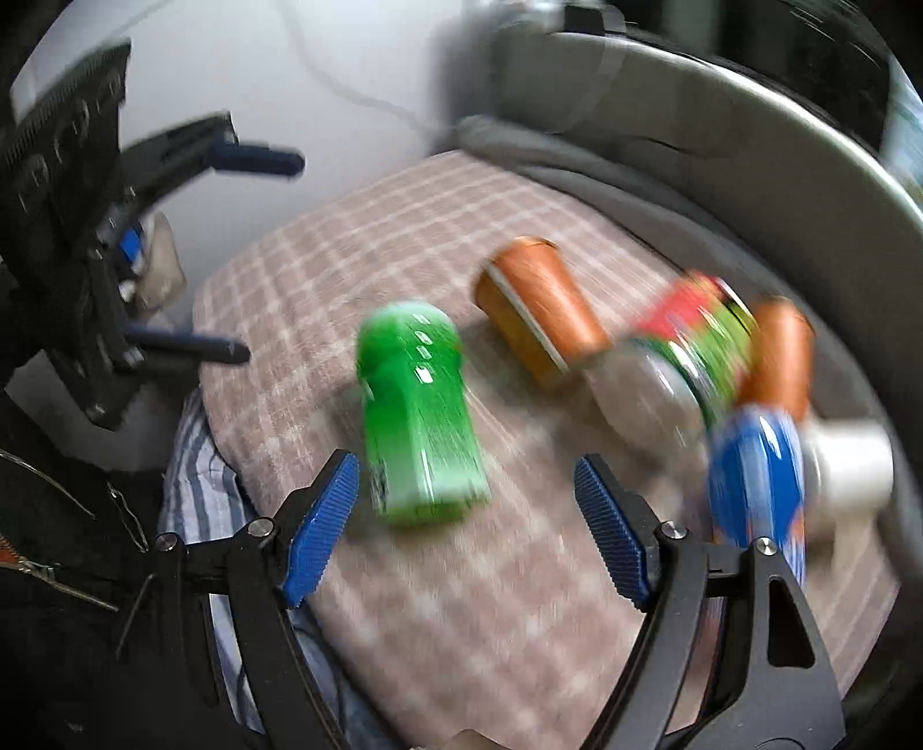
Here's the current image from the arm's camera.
**Question:** Would a leftward swipe starting at the orange paper cup at pixel 540,309, as seen by the camera, head toward the red-and-green can at pixel 701,329?
**Answer:** No.

**Question:** If a scanner read the photo column by column starting from the right, which would it reach first: the orange paper cup at pixel 540,309 or the red-and-green can at pixel 701,329?
**Answer:** The red-and-green can.

**Question:** Scanning the photo from the right edge inward, does the blue can at pixel 756,473 show up earlier than the green cup at pixel 419,407?
**Answer:** Yes.

**Question:** If the image were mirrored left-to-right, which side would the green cup at pixel 419,407 be on relative to the blue can at pixel 756,473, left or right?
**Answer:** Right.

